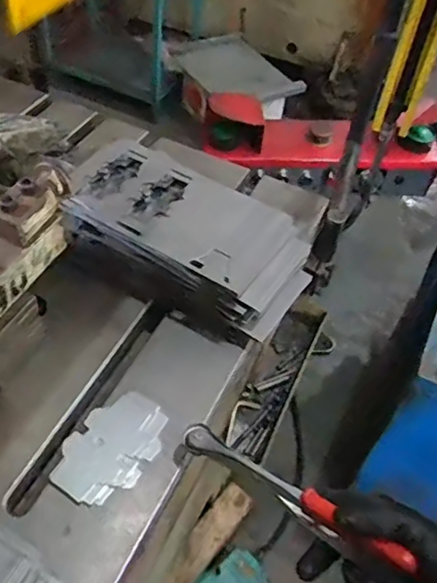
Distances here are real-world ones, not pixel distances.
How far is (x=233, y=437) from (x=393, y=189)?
81.7 cm

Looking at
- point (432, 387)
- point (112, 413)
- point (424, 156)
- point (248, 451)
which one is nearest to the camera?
point (112, 413)

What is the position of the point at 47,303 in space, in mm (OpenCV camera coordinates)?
(-208, 14, 689)

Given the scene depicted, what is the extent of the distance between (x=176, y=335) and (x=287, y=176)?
778 mm

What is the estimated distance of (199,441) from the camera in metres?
0.555

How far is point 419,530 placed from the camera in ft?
1.498

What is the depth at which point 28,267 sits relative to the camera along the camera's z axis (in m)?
0.582

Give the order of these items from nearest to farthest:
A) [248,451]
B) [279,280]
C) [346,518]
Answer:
[346,518] → [279,280] → [248,451]

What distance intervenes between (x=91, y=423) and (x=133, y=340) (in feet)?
0.489

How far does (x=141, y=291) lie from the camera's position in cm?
71.4

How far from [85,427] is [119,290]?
0.193 meters

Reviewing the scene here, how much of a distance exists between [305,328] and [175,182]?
401 mm

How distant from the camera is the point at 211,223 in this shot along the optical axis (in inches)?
26.02

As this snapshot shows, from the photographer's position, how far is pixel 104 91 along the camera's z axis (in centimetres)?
265.1

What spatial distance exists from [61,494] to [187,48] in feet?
7.871

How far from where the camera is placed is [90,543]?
0.531 m

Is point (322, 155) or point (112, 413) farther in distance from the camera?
point (322, 155)

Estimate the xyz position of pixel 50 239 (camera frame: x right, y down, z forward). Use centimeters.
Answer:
(-17.8, -5.5, 59.3)

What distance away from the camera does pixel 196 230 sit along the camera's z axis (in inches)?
25.68

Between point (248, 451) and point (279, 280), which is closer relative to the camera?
point (279, 280)

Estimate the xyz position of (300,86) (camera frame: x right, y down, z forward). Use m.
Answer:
(0.400, -0.995, 2.696)

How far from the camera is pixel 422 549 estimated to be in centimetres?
45.1

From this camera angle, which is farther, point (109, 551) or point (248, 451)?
point (248, 451)
